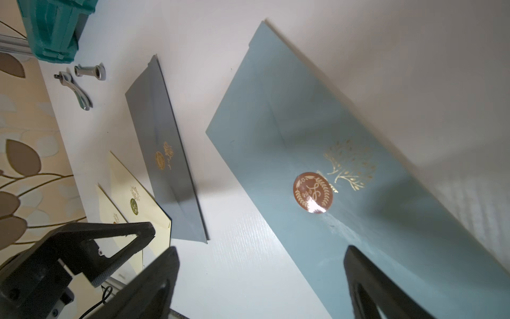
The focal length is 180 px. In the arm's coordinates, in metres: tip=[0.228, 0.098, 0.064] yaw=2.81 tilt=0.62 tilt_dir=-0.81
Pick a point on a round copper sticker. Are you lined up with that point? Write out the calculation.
Round copper sticker: at (312, 192)
Going straight down, the gripper lands at: (299, 211)
Error right in the image ≈ 0.010 m
Error up in the image ≈ 0.018 m
Image right, in the arm's axes = (cos(yaw), sin(yaw)) = (cos(2.81), sin(2.81)) = (-0.946, 0.326)
Image up, in the arm's axes = (-sin(yaw), cos(yaw)) = (-0.326, -0.946)
Move = error right × image right + error up × image up = 0.010 × (-0.946, 0.326) + 0.018 × (-0.326, -0.946) = (-0.015, -0.014) m
Goal = tip + move = (0.228, 0.098) + (-0.015, -0.014) = (0.213, 0.084) m
Distance to move = √((-0.015)² + (-0.014)²) = 0.021 m
Lined up (within 0.02 m)? 0.021 ≥ 0.02, so no
